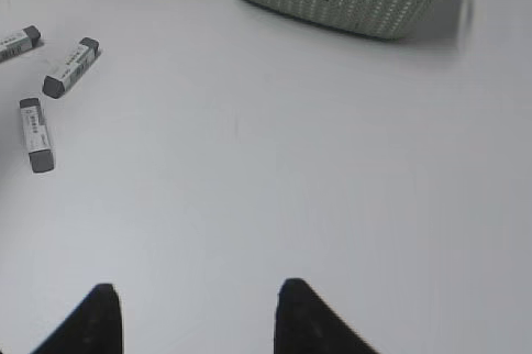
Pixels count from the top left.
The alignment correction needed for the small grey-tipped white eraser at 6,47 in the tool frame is 14.7 centimeters left and 1.4 centimeters up.
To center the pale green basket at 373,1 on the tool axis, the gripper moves 14.5 centimeters right and 4.7 centimeters up.
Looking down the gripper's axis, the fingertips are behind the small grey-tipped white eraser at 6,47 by 34.6 centimeters.
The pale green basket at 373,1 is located 39.5 centimeters from the end effector's fingertips.
